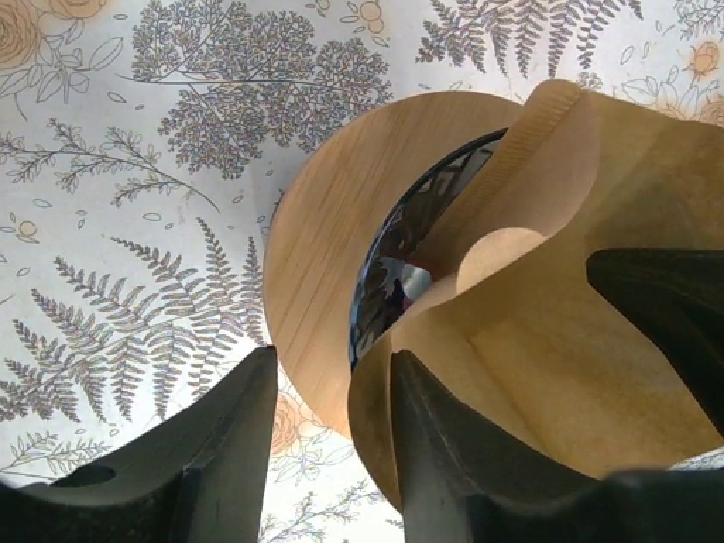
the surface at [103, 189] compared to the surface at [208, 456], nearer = The surface at [208, 456].
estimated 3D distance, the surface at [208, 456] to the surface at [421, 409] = 3.7 cm.
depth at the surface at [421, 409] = 10.1 cm.
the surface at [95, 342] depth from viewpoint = 30.5 cm.
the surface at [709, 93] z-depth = 37.8 cm.
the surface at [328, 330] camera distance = 18.5 cm.
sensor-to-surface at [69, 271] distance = 29.6 cm.
